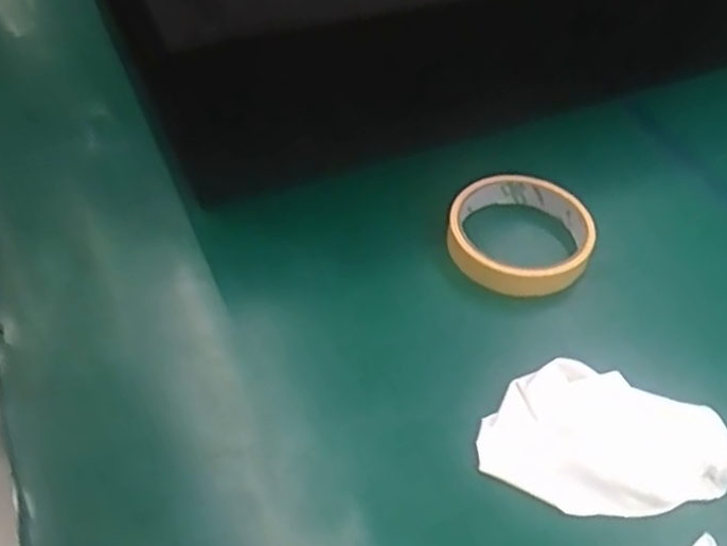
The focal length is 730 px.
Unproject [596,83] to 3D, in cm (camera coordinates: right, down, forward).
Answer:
(17.2, -14.0, 53.4)

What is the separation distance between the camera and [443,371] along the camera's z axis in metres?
0.397

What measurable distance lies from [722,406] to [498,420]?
0.405ft

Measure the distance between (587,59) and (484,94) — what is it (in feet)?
0.277

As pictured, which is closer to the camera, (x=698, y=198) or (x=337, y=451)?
(x=337, y=451)

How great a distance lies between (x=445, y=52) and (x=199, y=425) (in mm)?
269

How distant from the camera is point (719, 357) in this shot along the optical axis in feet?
1.322

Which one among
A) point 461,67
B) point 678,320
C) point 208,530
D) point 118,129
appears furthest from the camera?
point 118,129

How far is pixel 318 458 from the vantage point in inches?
14.03

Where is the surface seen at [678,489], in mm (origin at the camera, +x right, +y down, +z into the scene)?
(153, 105, 346)

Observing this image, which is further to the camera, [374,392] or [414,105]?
[414,105]

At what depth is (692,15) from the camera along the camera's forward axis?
533 mm

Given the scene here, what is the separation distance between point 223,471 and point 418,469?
94 mm

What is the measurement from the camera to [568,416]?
0.367 meters

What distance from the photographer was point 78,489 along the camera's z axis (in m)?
0.346

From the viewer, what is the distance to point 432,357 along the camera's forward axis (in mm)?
404

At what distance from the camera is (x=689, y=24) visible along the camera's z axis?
538 mm

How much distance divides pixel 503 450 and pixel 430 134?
0.232 metres

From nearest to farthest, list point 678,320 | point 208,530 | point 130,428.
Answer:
point 208,530, point 130,428, point 678,320

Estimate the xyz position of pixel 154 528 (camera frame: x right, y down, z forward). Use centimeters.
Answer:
(-9.5, 11.6, 33.6)

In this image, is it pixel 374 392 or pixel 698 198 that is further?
pixel 698 198

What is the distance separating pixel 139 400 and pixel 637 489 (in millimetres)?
252

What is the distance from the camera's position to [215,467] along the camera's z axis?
0.357 m
